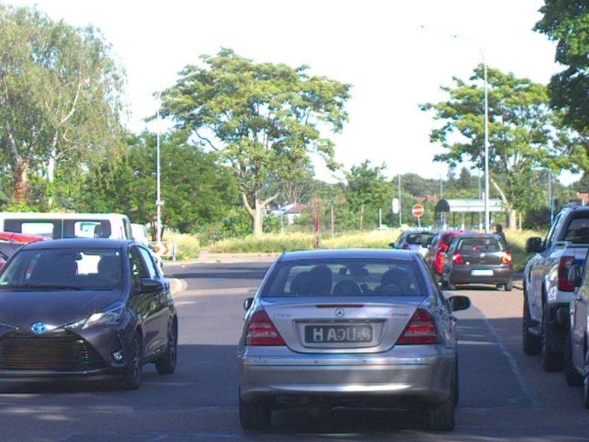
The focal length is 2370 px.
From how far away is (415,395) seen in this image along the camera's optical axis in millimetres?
17521

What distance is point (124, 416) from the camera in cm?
2024

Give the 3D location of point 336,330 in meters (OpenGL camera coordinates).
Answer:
(0.31, -0.80, -17.38)

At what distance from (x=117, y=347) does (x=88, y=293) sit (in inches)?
28.7

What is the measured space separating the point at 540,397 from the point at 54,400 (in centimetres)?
455

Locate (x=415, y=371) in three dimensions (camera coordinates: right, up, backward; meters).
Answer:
(0.89, -1.10, -17.45)

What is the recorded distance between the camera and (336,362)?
57.2 feet

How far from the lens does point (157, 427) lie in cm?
1904

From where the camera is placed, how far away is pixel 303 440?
59.1 feet

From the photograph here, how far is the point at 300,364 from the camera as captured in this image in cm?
1753

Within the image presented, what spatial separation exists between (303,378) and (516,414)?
11.4ft

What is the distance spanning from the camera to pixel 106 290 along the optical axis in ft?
77.5

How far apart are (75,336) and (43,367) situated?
440mm

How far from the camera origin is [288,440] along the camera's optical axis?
18018mm

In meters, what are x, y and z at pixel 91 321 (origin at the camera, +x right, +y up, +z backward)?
(-1.99, -0.98, -23.13)

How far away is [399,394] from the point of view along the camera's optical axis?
17497 mm
